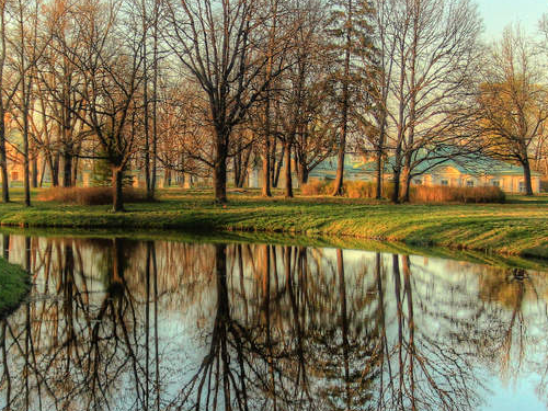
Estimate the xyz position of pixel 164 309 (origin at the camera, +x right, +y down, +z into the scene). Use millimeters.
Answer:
(-2647, 2523, 19383)

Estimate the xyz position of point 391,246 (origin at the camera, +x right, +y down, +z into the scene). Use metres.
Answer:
(5.18, 1.82, 35.93)

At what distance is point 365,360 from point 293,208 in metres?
30.9

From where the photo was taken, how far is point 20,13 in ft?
149

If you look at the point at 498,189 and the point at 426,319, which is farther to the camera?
the point at 498,189

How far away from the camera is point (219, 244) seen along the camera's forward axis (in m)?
35.1

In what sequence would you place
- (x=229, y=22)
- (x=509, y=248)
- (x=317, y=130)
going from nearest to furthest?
(x=509, y=248) → (x=229, y=22) → (x=317, y=130)

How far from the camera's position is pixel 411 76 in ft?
163

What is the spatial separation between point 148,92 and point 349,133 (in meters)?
13.2

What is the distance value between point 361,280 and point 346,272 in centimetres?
182

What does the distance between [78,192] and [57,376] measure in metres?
36.5

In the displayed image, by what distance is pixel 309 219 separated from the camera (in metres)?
41.7

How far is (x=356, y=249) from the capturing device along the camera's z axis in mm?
34403

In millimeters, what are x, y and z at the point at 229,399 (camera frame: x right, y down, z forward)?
(-674, 2917, 12002)

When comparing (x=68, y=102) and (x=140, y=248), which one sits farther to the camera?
(x=68, y=102)

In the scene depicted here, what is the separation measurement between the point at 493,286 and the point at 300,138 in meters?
32.1

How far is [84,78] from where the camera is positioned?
4715 cm

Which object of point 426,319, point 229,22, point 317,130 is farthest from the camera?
point 317,130

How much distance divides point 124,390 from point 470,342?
724 cm

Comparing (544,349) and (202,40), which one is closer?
(544,349)

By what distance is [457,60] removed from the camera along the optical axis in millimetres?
49336

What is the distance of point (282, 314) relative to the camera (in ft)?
62.4

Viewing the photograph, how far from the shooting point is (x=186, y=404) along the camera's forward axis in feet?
38.5
